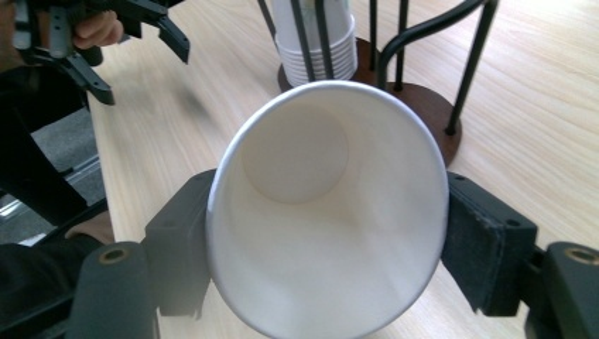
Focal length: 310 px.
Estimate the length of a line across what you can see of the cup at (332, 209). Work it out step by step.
Physical size ≈ 6.3 cm
Edge pixels: (206, 209), (447, 209)
Apparent size = 447 − 206 = 241 px
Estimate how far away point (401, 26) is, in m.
0.23
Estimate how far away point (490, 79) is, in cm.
27.1
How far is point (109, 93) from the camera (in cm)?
23.6
